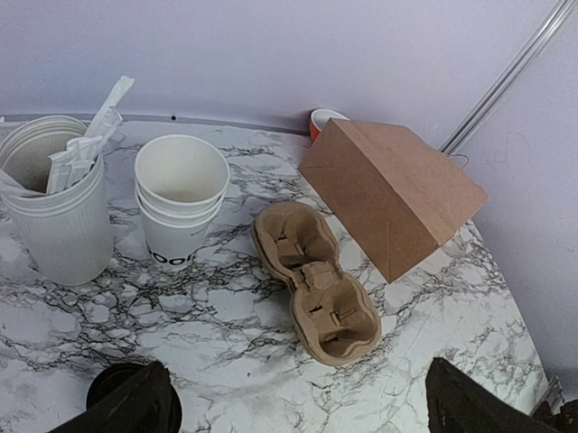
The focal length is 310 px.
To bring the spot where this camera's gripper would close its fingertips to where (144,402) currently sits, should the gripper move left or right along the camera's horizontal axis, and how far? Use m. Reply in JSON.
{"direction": "left", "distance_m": 0.047}

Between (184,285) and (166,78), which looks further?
(166,78)

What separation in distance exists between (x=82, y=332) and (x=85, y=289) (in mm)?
51

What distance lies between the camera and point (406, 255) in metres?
0.428

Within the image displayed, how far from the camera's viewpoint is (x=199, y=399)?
0.271 meters

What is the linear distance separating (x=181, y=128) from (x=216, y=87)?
0.324 feet

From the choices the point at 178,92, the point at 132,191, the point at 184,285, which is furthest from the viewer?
the point at 178,92

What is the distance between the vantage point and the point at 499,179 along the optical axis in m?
0.702

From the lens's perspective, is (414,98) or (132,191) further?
(414,98)

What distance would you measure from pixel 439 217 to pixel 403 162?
4.49 inches

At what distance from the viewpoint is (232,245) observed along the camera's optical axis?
0.400 m

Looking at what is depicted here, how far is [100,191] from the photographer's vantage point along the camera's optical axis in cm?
23.8

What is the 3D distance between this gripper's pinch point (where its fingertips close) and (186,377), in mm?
245

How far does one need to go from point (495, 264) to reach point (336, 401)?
0.565 metres

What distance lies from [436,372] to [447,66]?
720mm

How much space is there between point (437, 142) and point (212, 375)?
84.1cm

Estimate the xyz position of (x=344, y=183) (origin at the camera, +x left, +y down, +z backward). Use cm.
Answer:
(-8.0, -6.2, -48.0)

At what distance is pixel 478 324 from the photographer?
49.6 cm

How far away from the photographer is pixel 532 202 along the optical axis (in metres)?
0.617

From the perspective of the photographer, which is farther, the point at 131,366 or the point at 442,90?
the point at 442,90

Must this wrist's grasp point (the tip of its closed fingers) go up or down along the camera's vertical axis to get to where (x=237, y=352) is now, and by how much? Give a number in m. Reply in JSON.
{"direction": "down", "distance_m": 0.093}

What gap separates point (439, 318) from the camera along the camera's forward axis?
0.465 metres

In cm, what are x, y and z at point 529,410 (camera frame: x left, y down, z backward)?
(-48.1, 38.6, -41.1)

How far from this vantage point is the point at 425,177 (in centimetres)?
48.1

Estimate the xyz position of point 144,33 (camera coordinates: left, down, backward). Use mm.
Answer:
(236, -298, -379)

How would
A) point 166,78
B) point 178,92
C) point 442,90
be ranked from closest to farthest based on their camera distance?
point 166,78, point 178,92, point 442,90

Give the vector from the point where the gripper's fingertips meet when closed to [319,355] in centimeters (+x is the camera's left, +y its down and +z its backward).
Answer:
(-2.5, 8.7, -20.6)
